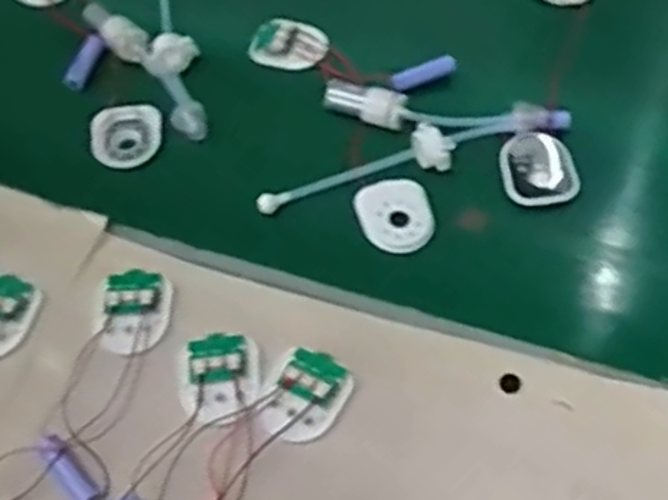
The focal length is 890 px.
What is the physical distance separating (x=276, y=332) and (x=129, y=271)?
0.111 meters

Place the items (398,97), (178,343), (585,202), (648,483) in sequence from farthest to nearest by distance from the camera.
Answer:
(585,202) → (398,97) → (178,343) → (648,483)

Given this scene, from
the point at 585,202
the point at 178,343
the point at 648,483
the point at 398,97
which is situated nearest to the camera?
the point at 648,483

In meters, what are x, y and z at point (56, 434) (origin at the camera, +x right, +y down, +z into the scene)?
(-0.163, 0.109, 0.537)

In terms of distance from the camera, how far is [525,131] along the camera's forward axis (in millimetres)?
659

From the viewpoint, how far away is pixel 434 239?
65.7 cm

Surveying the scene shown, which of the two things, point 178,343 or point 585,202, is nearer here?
point 178,343

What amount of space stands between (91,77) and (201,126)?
0.368ft

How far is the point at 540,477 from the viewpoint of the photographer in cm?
50.6

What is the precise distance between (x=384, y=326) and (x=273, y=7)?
428 mm

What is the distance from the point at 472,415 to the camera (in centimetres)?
53.1

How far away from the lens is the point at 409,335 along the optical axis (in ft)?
1.855

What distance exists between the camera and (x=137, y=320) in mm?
582

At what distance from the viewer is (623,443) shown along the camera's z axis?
0.512 metres

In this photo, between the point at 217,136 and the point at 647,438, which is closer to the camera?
the point at 647,438

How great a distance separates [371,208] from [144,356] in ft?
0.604

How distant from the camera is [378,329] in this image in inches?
22.42

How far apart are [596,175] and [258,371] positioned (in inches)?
17.61

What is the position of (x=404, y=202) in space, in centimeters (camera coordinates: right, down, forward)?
(5.0, -3.4, 63.1)

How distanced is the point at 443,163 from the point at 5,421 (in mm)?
340

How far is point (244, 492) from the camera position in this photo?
51.2cm

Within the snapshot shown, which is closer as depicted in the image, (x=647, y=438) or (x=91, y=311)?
(x=647, y=438)

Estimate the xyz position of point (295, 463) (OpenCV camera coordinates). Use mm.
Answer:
(-23, 125, 523)
